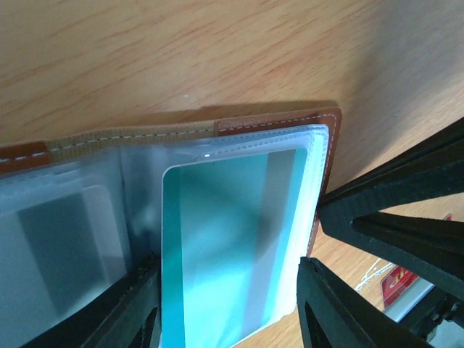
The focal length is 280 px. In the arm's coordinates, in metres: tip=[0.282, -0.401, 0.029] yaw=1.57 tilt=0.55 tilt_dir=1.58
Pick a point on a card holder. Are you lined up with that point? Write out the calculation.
Card holder: at (222, 196)
Where the gripper would land: (213, 250)
Offset right in the picture ≈ 0.004 m
Offset up in the picture ≈ 0.022 m
Picture right, in the arm's axes = (cos(yaw), sin(yaw)) = (cos(1.57), sin(1.57)) = (0.001, 1.000)
Picture up, in the arm's axes = (-sin(yaw), cos(yaw)) = (-1.000, 0.001)
Move = offset right × picture right + offset up × picture up = 0.004 × (0.001, 1.000) + 0.022 × (-1.000, 0.001) = (-0.022, 0.004) m
New position = tip + move = (0.282, -0.401) + (-0.022, 0.004) = (0.260, -0.397) m
Distance to move = √((-0.022)² + 0.004²) = 0.022 m
Lined up (within 0.02 m)? 0.022 ≥ 0.02, so no
